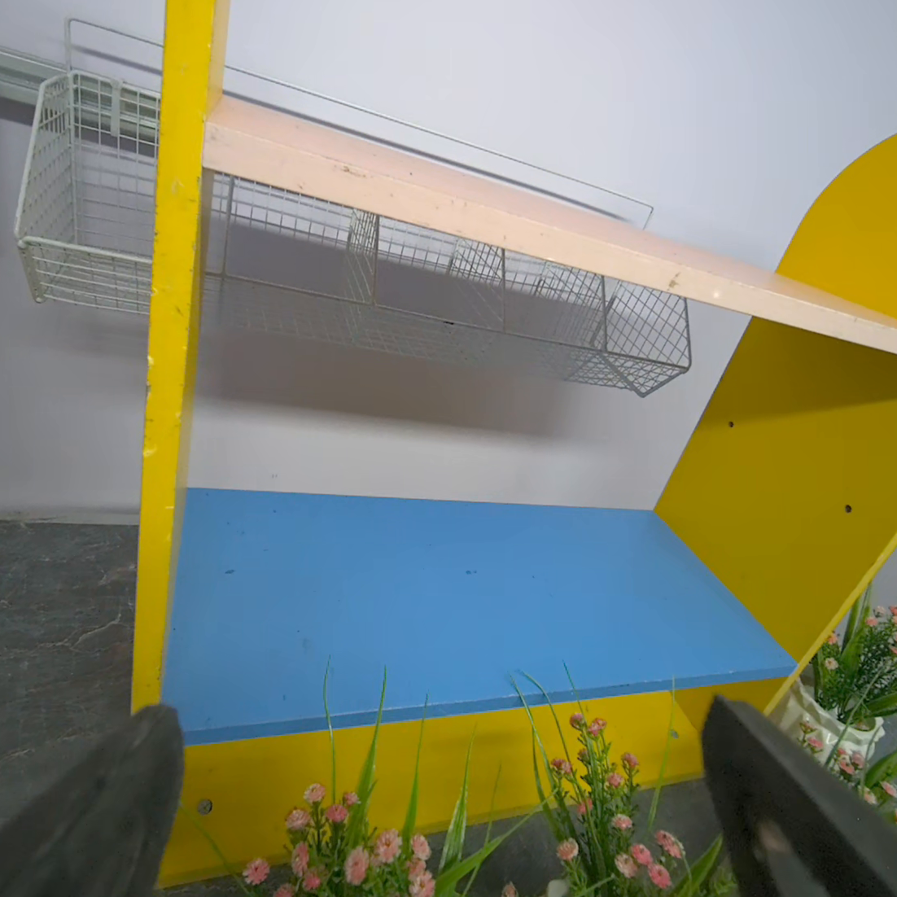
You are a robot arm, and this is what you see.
Question: how much left or right till im lined up with the blue board at (x=448, y=587)
Answer: Right by 0.013 meters.

Question: Distance from the jaw tips to the blue board at (x=448, y=587) along the approach axis?
Answer: 0.266 meters.

